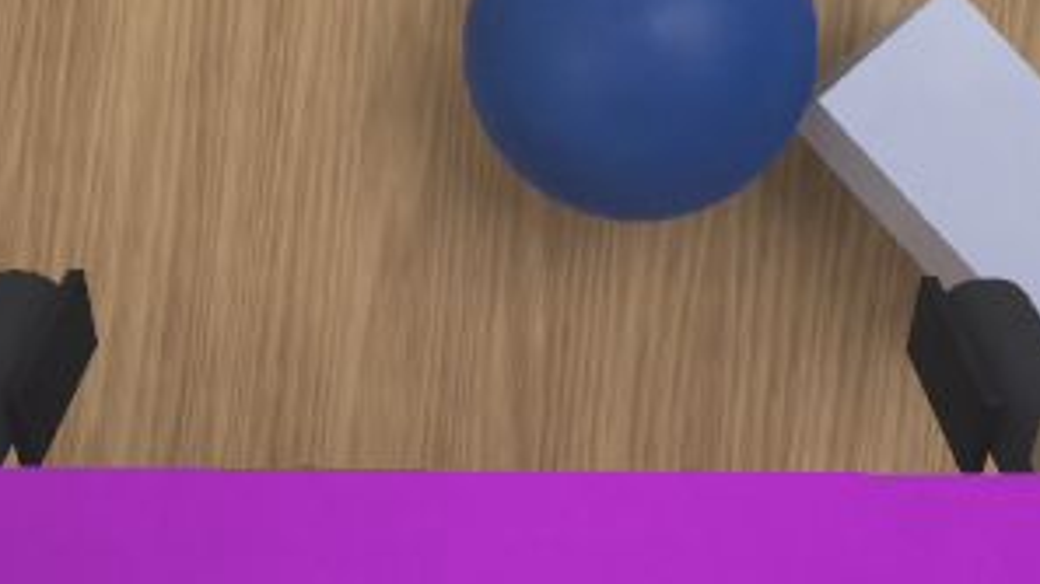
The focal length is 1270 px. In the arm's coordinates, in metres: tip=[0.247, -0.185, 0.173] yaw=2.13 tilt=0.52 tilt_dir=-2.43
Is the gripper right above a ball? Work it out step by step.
Ball: at (639, 43)
Spot straight below the gripper: (547, 255)
Gap right in the picture ~ 0.017 m
Gap up in the picture ~ 0.039 m
Picture right, in the arm's axes = (cos(yaw), sin(yaw)) = (cos(2.13), sin(2.13)) = (-0.531, 0.848)
Picture up, in the arm's axes = (-sin(yaw), cos(yaw)) = (-0.848, -0.531)
Move = gap right * picture right + gap up * picture up = 0.017 * (-0.531, 0.848) + 0.039 * (-0.848, -0.531) = (-0.042, -0.006) m
Target = tip + move = (0.247, -0.185) + (-0.042, -0.006) = (0.205, -0.191) m
Distance to move = sqrt((-0.042)**2 + (-0.006)**2) = 0.042 m
Lined up (within 0.02 m)? 0.042 >= 0.02, so no
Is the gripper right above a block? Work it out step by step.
Block: at (985, 166)
Spot straight below the gripper: (547, 255)
Gap right in the picture ~ 0.079 m
Gap up in the picture ~ 0.020 m
Picture right, in the arm's axes = (cos(yaw), sin(yaw)) = (cos(2.13), sin(2.13)) = (-0.531, 0.848)
Picture up, in the arm's axes = (-sin(yaw), cos(yaw)) = (-0.848, -0.531)
Move = gap right * picture right + gap up * picture up = 0.079 * (-0.531, 0.848) + 0.020 * (-0.848, -0.531) = (-0.059, 0.056) m
Target = tip + move = (0.247, -0.185) + (-0.059, 0.056) = (0.188, -0.129) m
Distance to move = sqrt((-0.059)**2 + 0.056**2) = 0.081 m
Lined up (within 0.02 m)? 0.081 >= 0.02, so no
